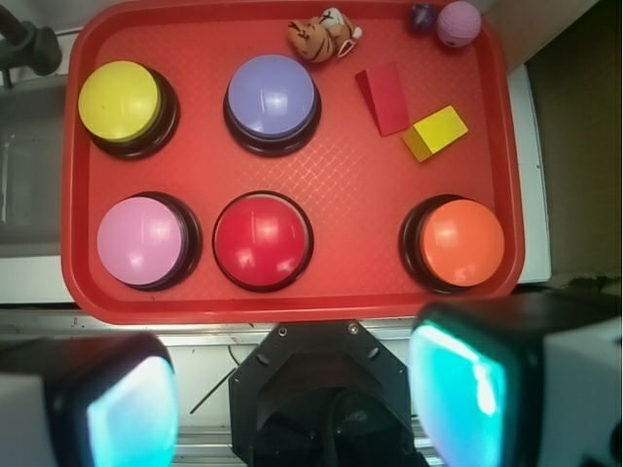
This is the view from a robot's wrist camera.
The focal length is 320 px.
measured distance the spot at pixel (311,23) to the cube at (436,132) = 148 millimeters
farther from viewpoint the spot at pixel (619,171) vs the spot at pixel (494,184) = the spot at pixel (494,184)
